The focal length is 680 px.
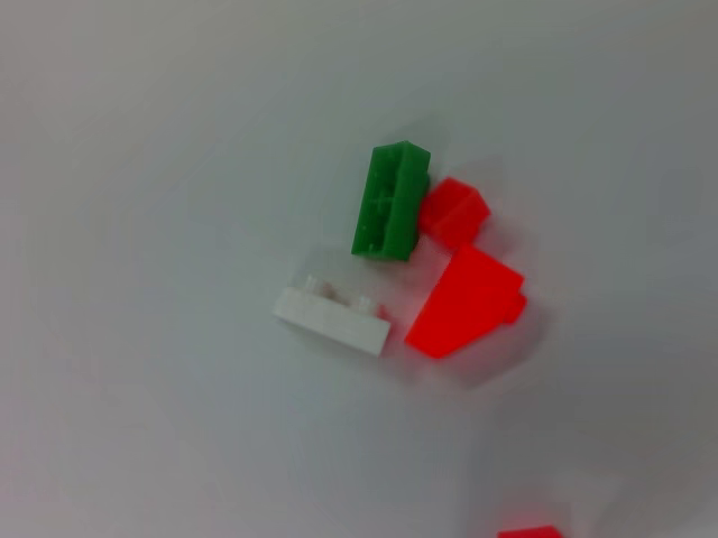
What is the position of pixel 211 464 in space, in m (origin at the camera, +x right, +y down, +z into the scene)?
(-0.043, 0.054, 0.191)

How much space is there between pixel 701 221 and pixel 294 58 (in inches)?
5.04

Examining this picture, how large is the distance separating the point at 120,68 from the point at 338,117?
6.6 centimetres

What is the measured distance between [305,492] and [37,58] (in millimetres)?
149

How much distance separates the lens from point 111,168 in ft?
0.653

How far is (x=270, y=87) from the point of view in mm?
202

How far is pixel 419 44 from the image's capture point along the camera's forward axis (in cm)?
20.3

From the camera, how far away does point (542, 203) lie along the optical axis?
199 millimetres

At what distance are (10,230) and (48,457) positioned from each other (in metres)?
0.066

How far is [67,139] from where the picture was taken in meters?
0.200

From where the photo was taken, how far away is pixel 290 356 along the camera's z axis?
0.636 feet

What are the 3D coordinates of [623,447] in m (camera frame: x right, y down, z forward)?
(0.072, 0.050, 0.192)

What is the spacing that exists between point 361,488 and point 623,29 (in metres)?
0.154

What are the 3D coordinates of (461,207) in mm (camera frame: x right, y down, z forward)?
(26, -17, 186)

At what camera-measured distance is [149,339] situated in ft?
0.637

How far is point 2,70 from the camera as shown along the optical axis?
0.202m

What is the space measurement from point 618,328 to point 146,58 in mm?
159

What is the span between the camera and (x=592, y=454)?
0.631 ft
